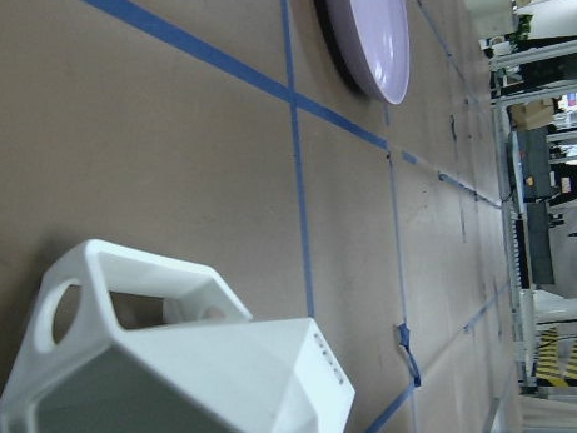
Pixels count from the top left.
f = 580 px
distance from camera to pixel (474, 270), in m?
1.119

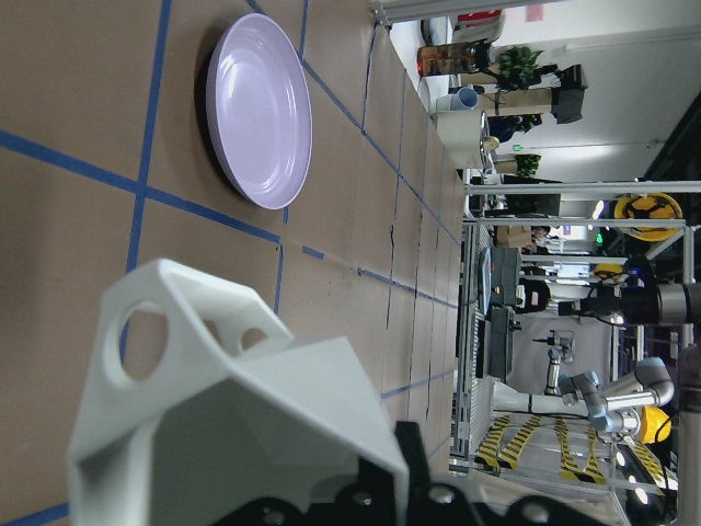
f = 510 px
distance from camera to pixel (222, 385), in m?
0.133

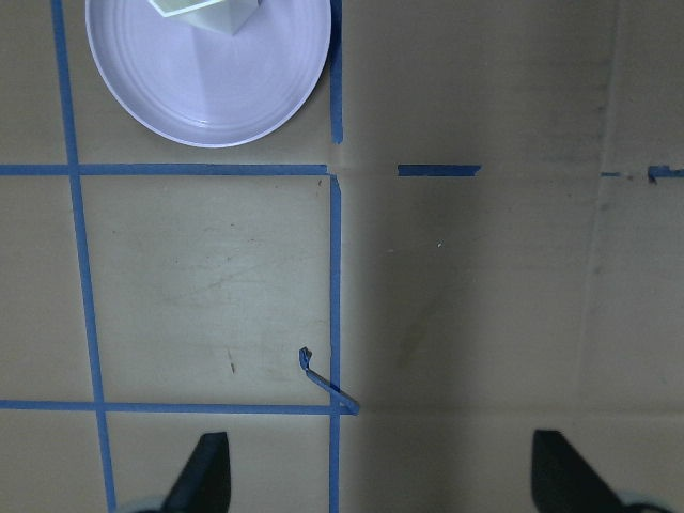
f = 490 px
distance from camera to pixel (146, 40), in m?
0.420

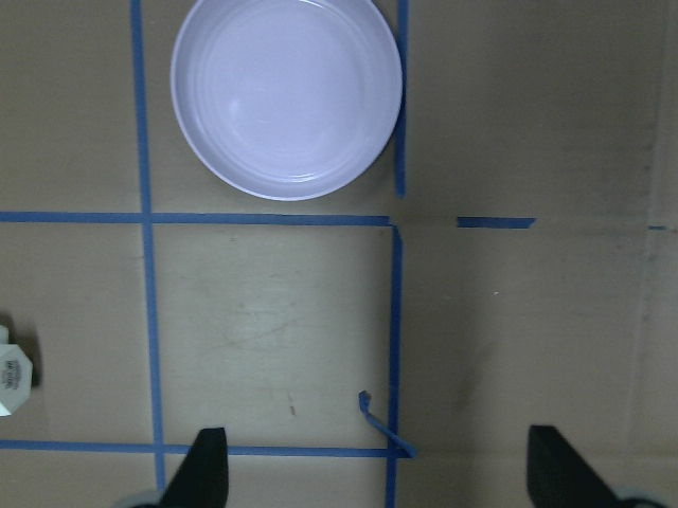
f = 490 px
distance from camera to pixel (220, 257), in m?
0.477

